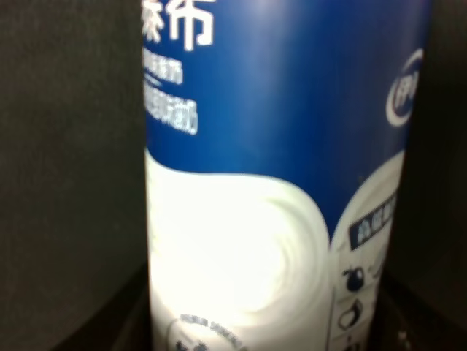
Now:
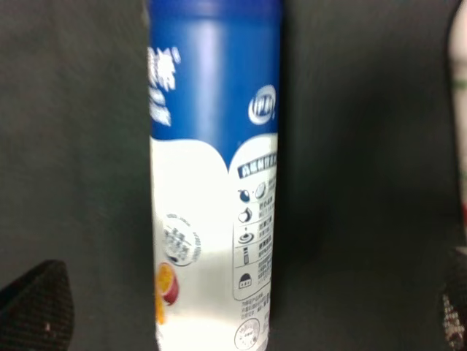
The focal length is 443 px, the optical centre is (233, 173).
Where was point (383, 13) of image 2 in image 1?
out of view
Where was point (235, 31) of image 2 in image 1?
out of view
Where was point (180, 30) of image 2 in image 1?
out of view
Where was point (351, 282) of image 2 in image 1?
out of view
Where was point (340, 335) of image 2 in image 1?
out of view
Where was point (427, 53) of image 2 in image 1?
out of view
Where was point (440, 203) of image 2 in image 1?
out of view
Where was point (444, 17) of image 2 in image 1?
out of view
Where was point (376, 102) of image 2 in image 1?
out of view
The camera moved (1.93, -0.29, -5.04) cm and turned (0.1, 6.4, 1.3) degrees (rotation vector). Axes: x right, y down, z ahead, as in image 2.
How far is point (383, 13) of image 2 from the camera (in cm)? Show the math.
Match in image 1: out of view, so can't triangulate
Estimated depth ≈ 19.3 cm
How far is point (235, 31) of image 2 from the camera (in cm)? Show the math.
Match in image 1: out of view, so can't triangulate
Estimated depth ≈ 13.9 cm
